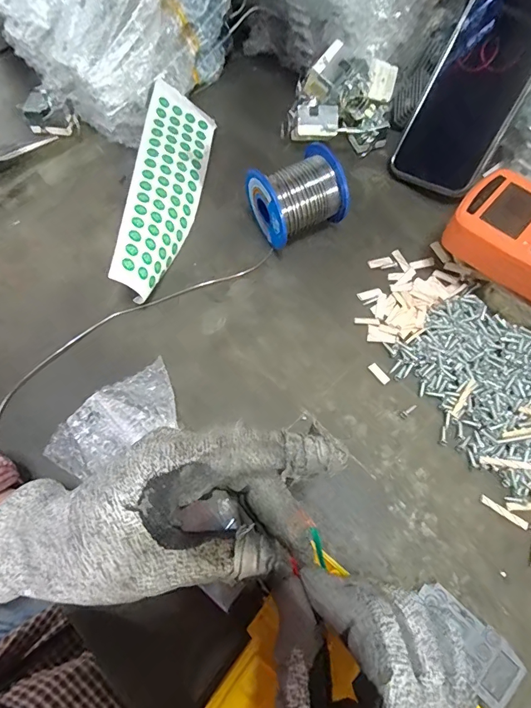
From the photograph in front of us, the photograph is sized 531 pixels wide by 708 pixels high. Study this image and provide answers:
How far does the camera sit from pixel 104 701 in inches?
13.41

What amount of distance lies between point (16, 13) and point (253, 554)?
452 mm

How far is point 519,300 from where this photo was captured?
1.000 ft

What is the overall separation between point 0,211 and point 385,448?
38.8 cm

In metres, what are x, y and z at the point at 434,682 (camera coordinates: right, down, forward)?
(0.064, 0.125, 0.157)

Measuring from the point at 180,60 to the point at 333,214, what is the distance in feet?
0.70

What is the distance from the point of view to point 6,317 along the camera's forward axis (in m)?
0.34

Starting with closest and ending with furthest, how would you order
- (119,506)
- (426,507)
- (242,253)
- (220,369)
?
(119,506) → (426,507) → (220,369) → (242,253)

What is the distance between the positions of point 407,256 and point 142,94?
0.28m

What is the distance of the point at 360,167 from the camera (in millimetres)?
389

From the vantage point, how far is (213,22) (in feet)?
1.28

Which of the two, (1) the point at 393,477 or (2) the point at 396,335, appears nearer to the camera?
(1) the point at 393,477

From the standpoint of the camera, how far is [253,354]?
32.0 centimetres

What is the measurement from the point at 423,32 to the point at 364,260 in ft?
0.80

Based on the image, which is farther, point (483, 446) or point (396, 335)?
point (396, 335)

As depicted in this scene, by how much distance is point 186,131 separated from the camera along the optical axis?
382 millimetres

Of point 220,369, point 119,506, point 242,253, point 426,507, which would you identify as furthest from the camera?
point 242,253

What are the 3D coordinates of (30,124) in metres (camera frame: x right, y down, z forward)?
(-0.230, -0.225, 0.405)

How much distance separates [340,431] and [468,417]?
0.302 feet

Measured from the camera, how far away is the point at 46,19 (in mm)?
353

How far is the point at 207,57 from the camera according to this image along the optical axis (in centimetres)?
41.2

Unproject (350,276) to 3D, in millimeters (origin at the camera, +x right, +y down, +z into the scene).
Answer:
(71, -64, 346)

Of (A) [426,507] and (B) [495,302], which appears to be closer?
(A) [426,507]
